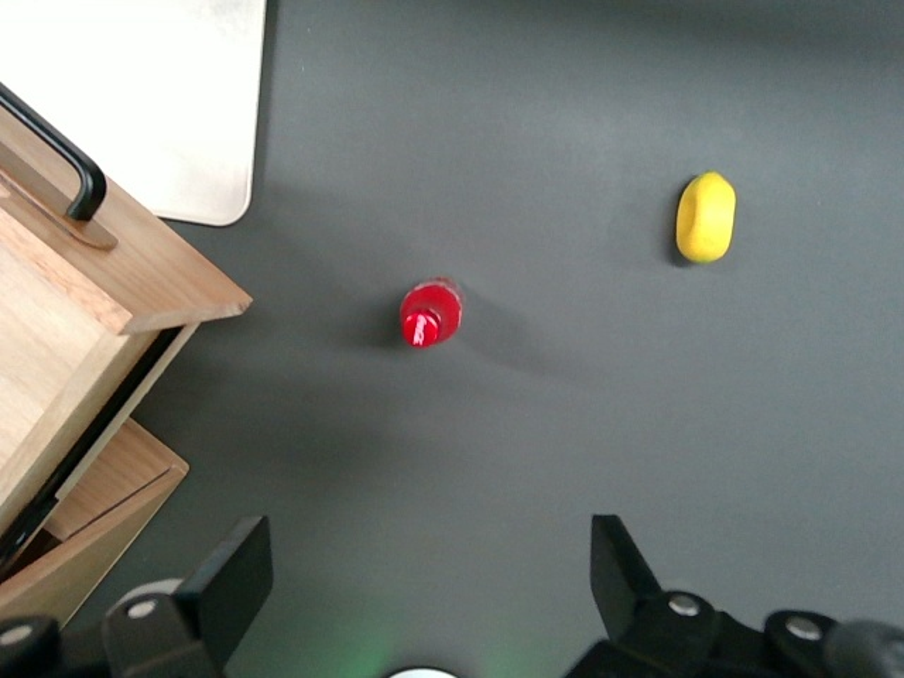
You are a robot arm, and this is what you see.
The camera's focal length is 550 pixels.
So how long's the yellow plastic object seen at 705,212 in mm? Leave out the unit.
84
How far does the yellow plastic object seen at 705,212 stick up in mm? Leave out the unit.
51
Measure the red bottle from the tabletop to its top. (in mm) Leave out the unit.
190
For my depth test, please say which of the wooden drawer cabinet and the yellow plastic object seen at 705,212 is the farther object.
yellow plastic object
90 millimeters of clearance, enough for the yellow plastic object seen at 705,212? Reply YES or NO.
YES
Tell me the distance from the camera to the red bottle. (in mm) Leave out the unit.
399
